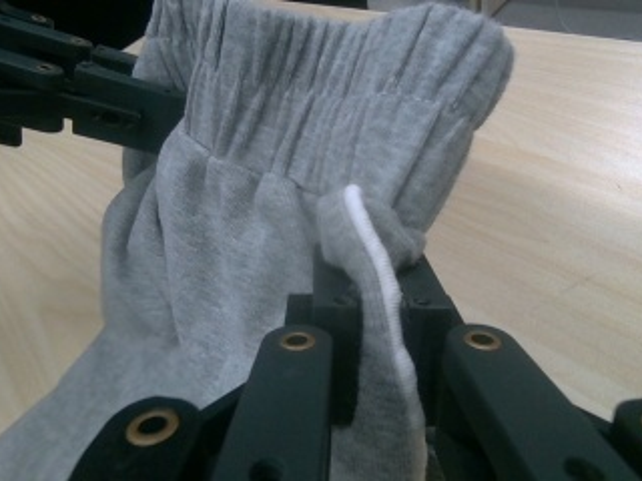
Prompt: Please tell me the depth of pixel (604, 405) as seen from the camera.
Response: About 15.8 cm

Prompt: So how far is pixel (604, 405) from pixel (492, 395)?
Response: About 13.6 cm

Prompt: Length of the straight line joining pixel (462, 209) and pixel (163, 191)?
Response: About 14.7 cm

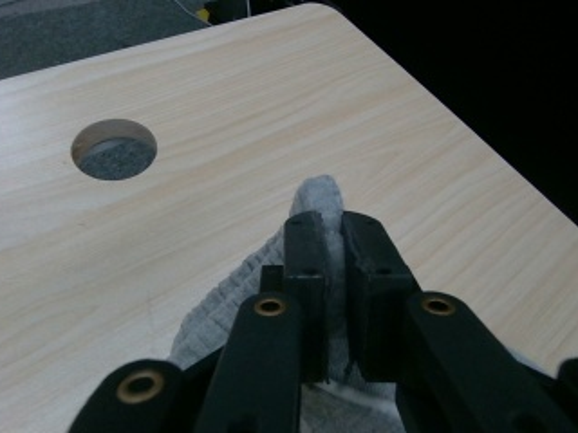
Prompt: Please tell me the depth of pixel (345, 386) as seen from the camera.
Response: About 8.6 cm

Prompt: So how far is pixel (372, 127) from pixel (105, 208)?
Response: About 20.2 cm

Prompt: Length of the straight line joining pixel (414, 101) and pixel (55, 287)?
Response: About 29.7 cm

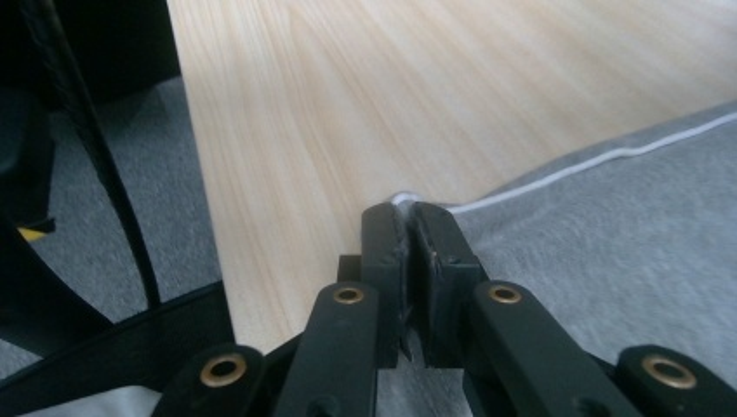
Prompt: Please tell me the depth of pixel (313, 330) as seen from the camera.
Response: About 6.2 cm

Prompt: So how far is pixel (690, 205) from pixel (313, 330)?
Response: About 12.9 cm

Prompt: Length of the straight line joining pixel (204, 171) and pixel (395, 131)?
Response: About 8.7 cm

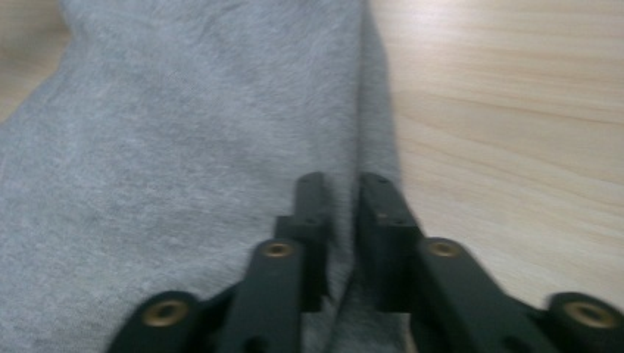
Prompt: Please tell me the depth of pixel (271, 191) as seen from the camera.
Response: About 14.8 cm

Prompt: So how far is pixel (587, 34) from pixel (429, 296)?
Response: About 16.3 cm

Prompt: Length of the straight line joining pixel (296, 264) and pixel (278, 41)?
Response: About 16.1 cm

